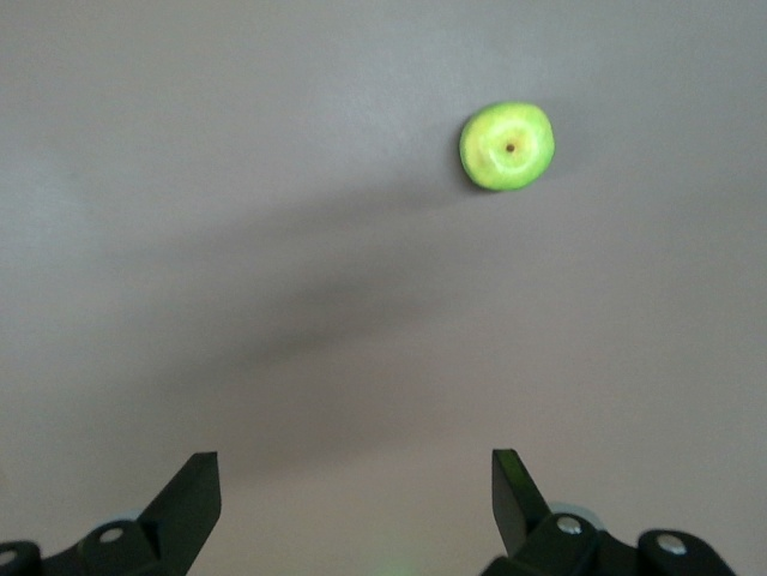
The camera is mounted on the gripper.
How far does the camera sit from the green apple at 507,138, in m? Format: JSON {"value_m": 0.391}
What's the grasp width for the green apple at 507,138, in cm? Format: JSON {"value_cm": 8.0}
